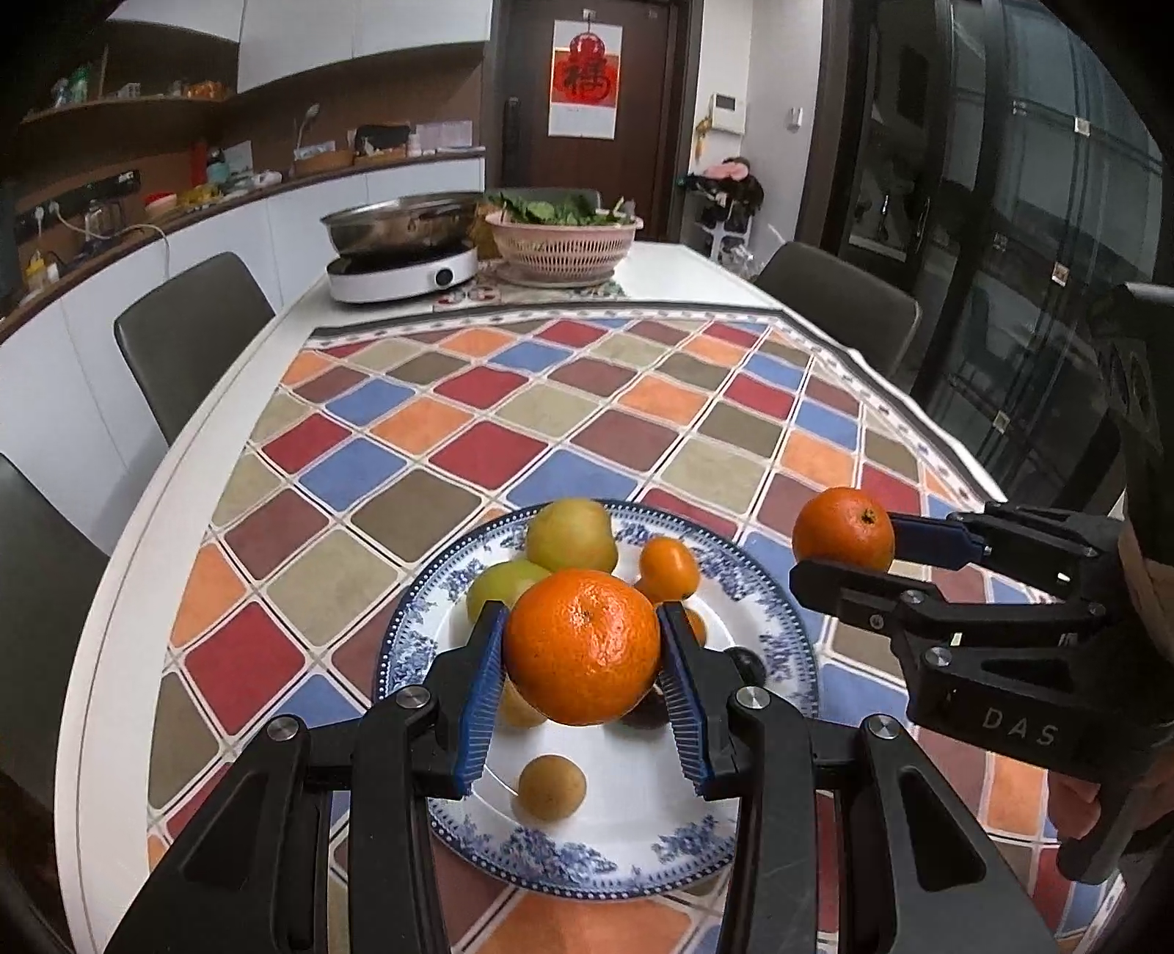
need width of the dimpled orange at (x=580, y=647)
Give it in cm. No need to be exact. Digits only.
Answer: 4
Could you tell me how far apart the blue-and-white plate at (x=642, y=836) and the dimpled orange at (x=580, y=647) really are? Give it in cm. No need to be exact. Digits only.
Answer: 12
checking depth order, the dimpled orange at (x=580, y=647) or the blue-and-white plate nearer the camera?
Answer: dimpled orange
